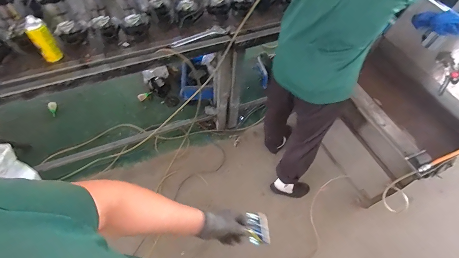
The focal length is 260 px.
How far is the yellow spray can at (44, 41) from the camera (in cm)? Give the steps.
Edges: (27, 15), (57, 61)
Actual span ≈ 21.4 cm
Apparent span = √((57 - 27)² + (61 - 15)²) = 55 px
Distance from the camera = focal length · actual span / apparent span = 260 · 21.4 / 55 = 101.2 cm
